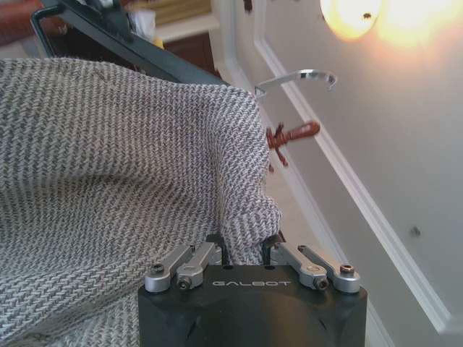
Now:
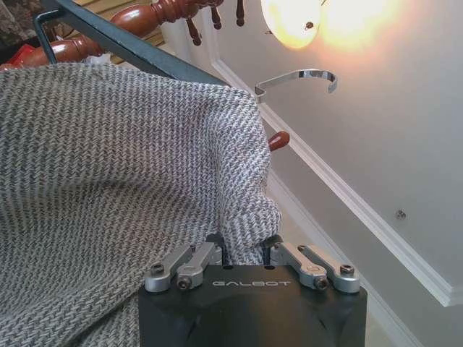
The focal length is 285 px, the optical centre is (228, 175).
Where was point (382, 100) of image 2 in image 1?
[426, 110]
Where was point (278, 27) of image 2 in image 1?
[332, 14]
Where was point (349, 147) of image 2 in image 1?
[378, 153]
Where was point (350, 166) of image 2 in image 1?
[374, 173]
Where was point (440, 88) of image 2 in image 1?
out of view
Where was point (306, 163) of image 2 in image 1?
[329, 161]
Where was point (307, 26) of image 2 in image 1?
[365, 17]
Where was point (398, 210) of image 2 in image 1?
[413, 227]
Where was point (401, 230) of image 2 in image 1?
[412, 247]
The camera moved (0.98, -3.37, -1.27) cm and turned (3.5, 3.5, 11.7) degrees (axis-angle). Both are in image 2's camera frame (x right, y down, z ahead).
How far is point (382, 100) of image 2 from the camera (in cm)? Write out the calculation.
Same point in image 1: (426, 110)
Lens distortion: small
Without the rotation = (426, 110) rotated by (-3.5, -3.5, -11.7) degrees = (384, 95)
Shift in y = 95 - 100 = -5 px, too small to triangulate
Estimated depth ~ 196.9 cm
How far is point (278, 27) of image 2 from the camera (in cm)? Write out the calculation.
Same point in image 1: (332, 14)
Lens distortion: small
Without the rotation = (332, 14) rotated by (-3.5, -3.5, -11.7) degrees = (279, 24)
Shift in y = 24 - 27 = -3 px, too small to triangulate
Estimated depth ~ 182.6 cm
